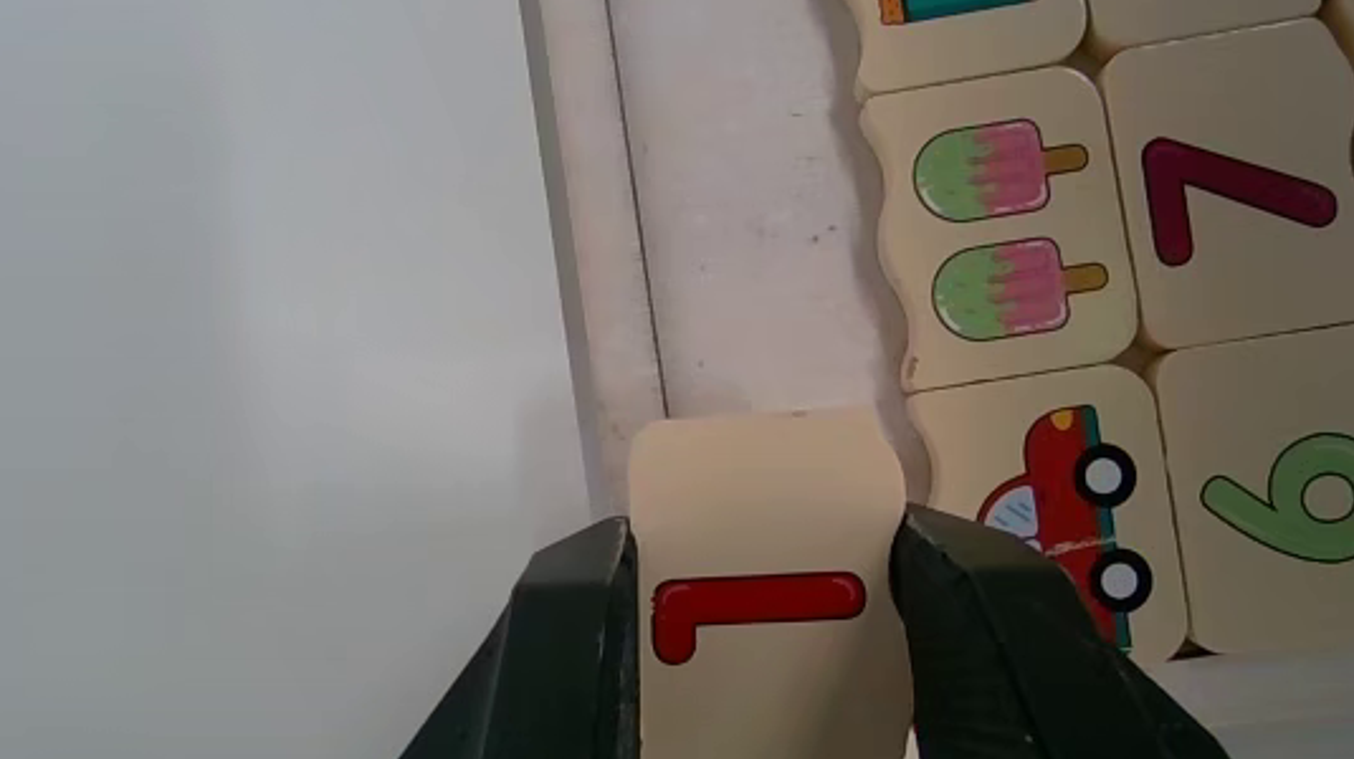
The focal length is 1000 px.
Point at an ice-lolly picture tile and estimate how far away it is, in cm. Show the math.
Pixel: (1254, 226)
Edges: (1222, 36), (1271, 333)
Size in pixels = √((1271 - 1222)² + (333 - 36)²) = 301 px
Physical size ≈ 3.5 cm
Depth = focal length × physical size / size in pixels = 1000 × 3.5 / 301 = 11.6 cm
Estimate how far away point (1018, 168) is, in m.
0.117
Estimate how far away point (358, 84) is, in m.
0.128
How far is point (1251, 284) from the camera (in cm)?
11.4
